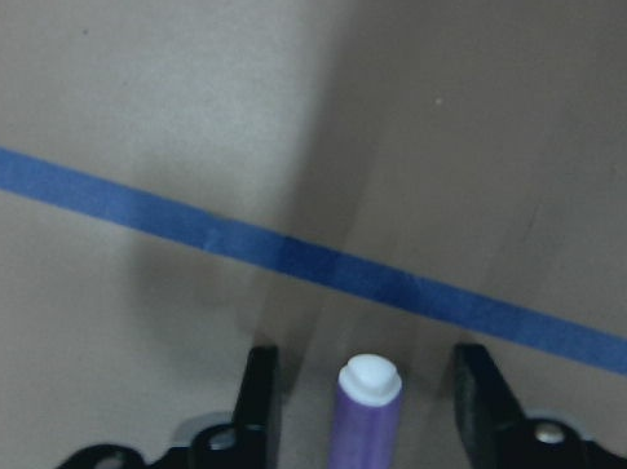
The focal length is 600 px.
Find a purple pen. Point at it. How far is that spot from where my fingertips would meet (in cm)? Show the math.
Where the fingertips would meet: pixel (366, 380), depth ≈ 16.0 cm
Purple pen: pixel (366, 408), depth ≈ 14.1 cm
Forward = object depth − fingertip depth = 14.1 − 16.0 = -1.9 cm
Right of the fingertips ≈ -0.2 cm
Down from the fingertips ≈ 0.0 cm
Straight-line distance = √(forward² + right² + down²) = √((-1.9)² + (-0.2)² + 0.0²) = 1.9 cm
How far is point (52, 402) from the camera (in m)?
0.155
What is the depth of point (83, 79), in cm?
13.2
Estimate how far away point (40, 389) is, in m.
0.154
